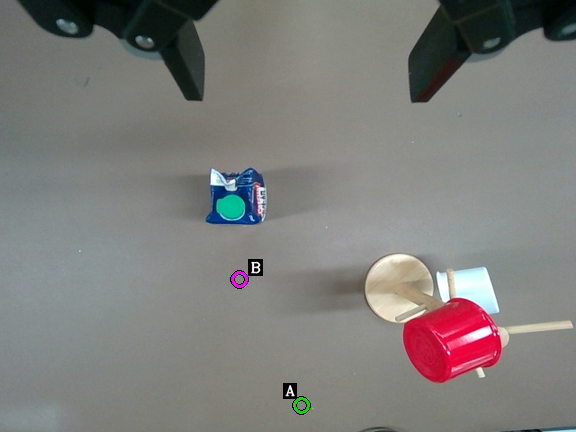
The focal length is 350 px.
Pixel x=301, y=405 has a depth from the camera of 627 mm.
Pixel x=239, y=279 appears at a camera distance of 631 mm.
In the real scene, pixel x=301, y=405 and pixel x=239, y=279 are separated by 254 mm, point to point.
